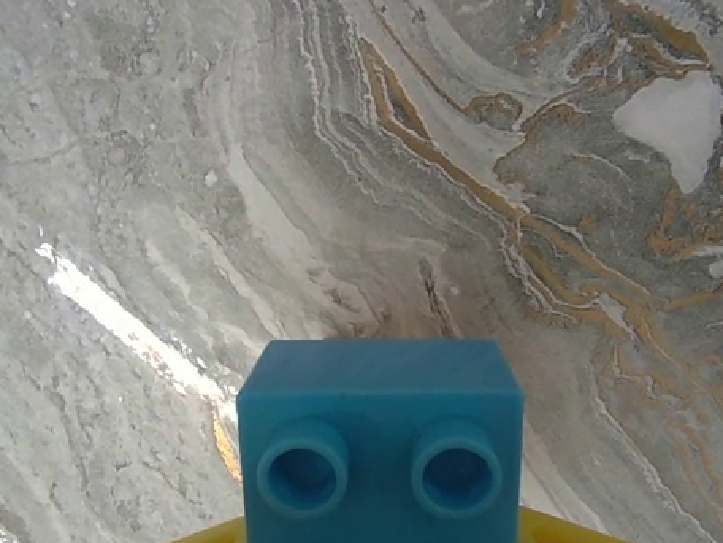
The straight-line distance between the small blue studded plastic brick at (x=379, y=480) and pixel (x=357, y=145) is 7.0 centimetres.
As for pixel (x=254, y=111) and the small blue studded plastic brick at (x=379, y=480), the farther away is pixel (x=254, y=111).
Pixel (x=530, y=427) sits 12.9 centimetres from the camera.
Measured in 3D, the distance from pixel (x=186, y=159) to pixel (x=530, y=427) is 8.9 centimetres.
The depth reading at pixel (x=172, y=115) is 12.3 centimetres.
